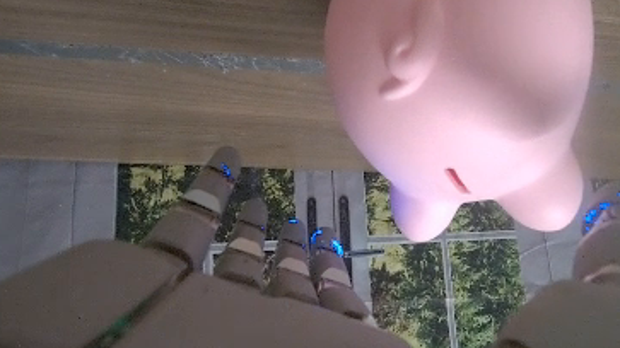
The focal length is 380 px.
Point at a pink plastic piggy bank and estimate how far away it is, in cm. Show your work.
Pixel: (468, 52)
Edge pixels: (331, 85), (593, 38)
Size in pixels = √((593 - 331)² + (85 - 38)²) = 266 px
Real size ≈ 9.8 cm
Distance from the camera = focal length · real size / size in pixels = 380 · 9.8 / 266 = 14.0 cm
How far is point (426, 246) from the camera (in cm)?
55.1
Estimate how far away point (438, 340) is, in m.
0.531
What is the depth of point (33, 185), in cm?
48.8
